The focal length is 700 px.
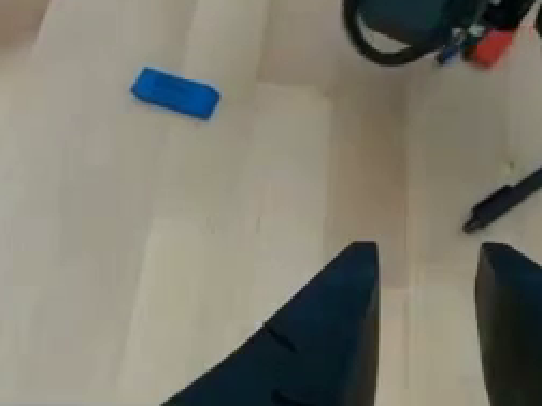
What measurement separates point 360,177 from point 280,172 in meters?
0.046

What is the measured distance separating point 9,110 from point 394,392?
273 mm

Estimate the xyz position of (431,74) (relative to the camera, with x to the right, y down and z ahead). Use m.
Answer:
(0.105, -0.084, 0.443)

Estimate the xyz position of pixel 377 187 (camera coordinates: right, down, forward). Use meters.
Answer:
(0.063, -0.009, 0.403)

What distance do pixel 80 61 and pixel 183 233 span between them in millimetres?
138

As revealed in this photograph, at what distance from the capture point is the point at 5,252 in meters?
0.386

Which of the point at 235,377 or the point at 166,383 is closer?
the point at 235,377

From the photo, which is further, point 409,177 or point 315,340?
point 409,177

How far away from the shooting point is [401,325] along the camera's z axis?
0.364 meters

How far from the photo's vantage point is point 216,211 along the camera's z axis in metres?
0.396

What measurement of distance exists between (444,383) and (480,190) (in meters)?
0.118

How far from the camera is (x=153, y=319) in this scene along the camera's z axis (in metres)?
0.368

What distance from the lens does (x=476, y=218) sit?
388 mm

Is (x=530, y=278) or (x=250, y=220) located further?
(x=250, y=220)

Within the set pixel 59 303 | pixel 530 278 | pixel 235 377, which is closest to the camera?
pixel 235 377

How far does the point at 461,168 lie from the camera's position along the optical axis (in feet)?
1.342

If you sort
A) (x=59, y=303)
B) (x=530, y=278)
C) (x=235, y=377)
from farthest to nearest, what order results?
(x=59, y=303), (x=530, y=278), (x=235, y=377)

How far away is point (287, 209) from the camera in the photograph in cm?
39.7

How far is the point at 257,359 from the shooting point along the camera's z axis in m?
0.071

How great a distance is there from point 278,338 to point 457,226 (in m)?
0.333

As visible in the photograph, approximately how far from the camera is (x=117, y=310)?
14.56 inches

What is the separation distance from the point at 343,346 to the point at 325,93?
37.2 cm

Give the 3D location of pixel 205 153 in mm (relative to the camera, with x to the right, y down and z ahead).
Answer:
(-37, -29, 414)
